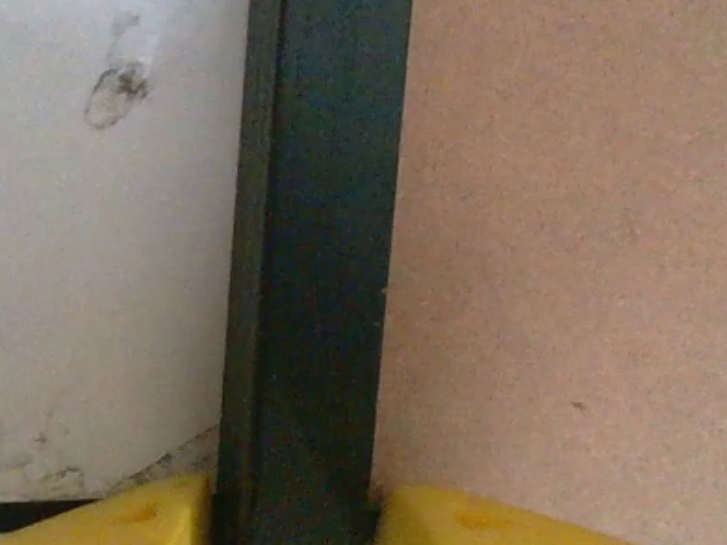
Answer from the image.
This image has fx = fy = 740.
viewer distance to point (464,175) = 98mm.
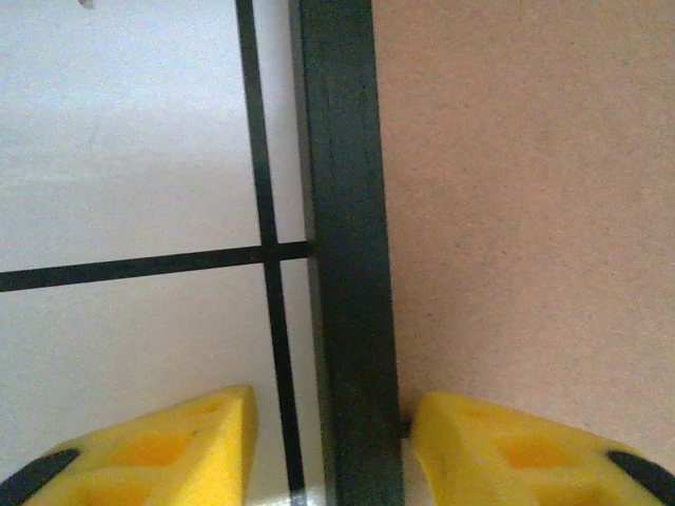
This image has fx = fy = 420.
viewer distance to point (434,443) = 90mm.
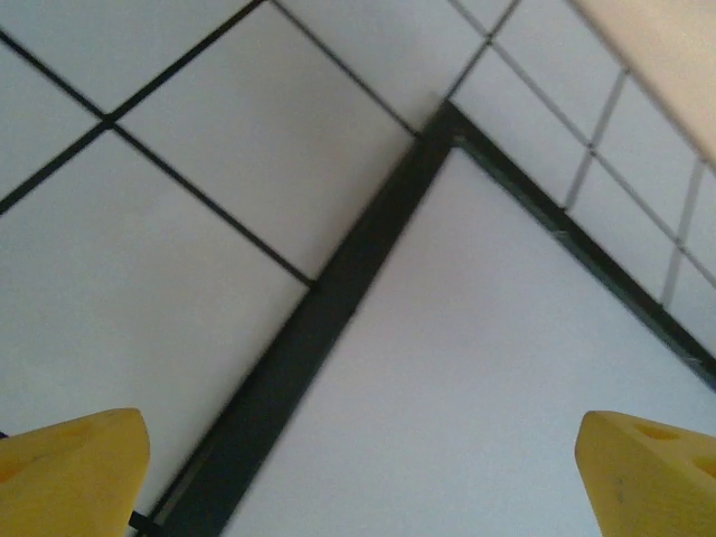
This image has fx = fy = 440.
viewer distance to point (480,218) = 235mm.
